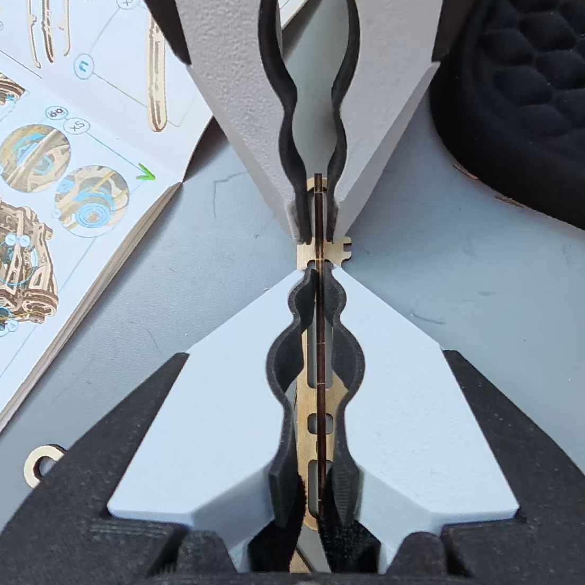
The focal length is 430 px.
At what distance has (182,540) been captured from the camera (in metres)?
0.06

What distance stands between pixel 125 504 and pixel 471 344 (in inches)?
4.94

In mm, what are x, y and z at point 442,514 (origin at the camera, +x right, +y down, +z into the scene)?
(23, 33, 61)

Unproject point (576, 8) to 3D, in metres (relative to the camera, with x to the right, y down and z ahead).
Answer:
(0.100, -0.099, 0.148)

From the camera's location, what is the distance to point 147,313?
0.17 metres

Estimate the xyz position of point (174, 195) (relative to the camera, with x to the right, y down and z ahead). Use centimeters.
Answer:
(-4.7, -3.9, 18.1)

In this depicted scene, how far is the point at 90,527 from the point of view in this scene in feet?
0.21

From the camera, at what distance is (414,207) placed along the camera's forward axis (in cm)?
16.3

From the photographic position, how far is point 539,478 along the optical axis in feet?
0.21

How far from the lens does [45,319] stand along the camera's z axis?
6.86 inches

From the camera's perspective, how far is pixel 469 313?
0.15 metres

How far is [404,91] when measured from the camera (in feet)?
0.36

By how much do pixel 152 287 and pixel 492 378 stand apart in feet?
0.44

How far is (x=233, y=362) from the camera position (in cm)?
9.4

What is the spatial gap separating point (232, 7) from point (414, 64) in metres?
0.04
